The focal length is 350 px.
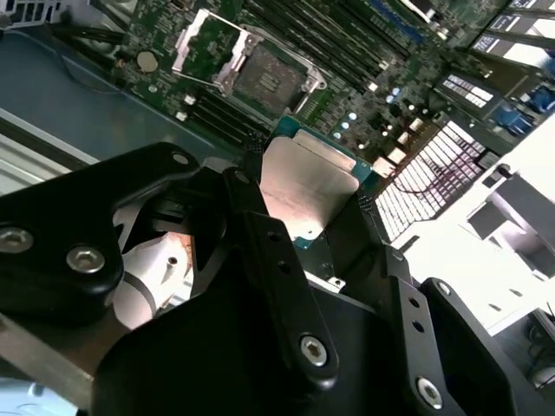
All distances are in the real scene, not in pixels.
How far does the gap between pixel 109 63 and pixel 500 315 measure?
2.170 ft

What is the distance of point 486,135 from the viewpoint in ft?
0.88

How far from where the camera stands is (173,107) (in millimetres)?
370

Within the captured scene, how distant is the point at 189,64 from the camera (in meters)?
0.35

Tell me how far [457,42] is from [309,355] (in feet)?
1.20

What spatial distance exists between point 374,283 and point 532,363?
2522 millimetres

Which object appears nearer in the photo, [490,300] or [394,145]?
[394,145]

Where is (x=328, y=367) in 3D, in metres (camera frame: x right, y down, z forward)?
(0.009, 0.028, 0.060)

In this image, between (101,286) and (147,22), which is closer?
(101,286)

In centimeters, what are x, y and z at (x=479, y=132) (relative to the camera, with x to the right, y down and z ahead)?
(16.6, -6.1, 27.9)

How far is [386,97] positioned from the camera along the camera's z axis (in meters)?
0.35

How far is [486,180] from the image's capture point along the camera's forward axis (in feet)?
0.79

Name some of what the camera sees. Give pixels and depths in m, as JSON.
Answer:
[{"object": "cpu", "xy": [305, 198], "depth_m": 0.148}]

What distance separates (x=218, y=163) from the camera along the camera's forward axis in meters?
0.12

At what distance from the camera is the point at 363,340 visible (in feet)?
0.26

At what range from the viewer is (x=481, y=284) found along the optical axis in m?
0.52

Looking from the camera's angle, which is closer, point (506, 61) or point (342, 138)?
point (506, 61)
